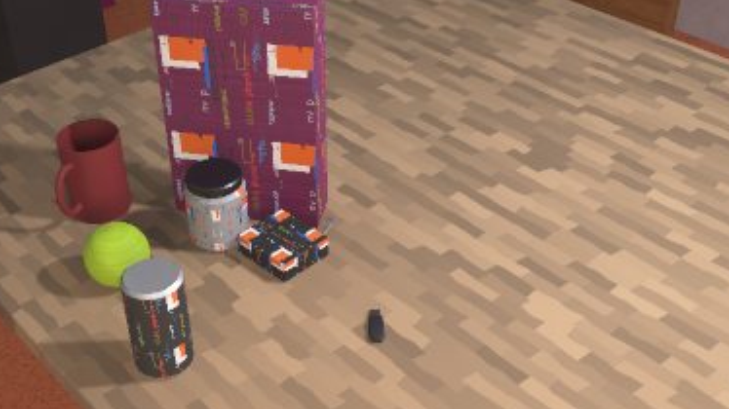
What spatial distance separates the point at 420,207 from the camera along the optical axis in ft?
4.260

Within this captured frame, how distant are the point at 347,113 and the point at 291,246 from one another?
14.23 inches

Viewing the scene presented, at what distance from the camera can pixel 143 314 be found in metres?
0.981

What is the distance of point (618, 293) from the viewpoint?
1.167m

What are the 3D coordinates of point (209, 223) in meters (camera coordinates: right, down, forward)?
(-0.189, 0.022, 1.187)

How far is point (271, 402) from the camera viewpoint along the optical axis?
1017 mm

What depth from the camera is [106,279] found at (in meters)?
1.126

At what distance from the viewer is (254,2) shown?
1107 millimetres

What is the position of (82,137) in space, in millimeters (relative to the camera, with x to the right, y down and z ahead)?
(-371, -89, 1270)

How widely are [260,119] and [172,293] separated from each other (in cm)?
28.6

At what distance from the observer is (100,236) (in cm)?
112.5

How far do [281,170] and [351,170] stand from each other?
171 millimetres

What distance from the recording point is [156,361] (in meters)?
1.020

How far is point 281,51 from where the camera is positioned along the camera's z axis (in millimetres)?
1121

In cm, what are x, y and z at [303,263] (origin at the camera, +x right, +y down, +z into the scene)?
(-7.5, 7.2, 118.4)

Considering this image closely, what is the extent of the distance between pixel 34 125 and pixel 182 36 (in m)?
0.445
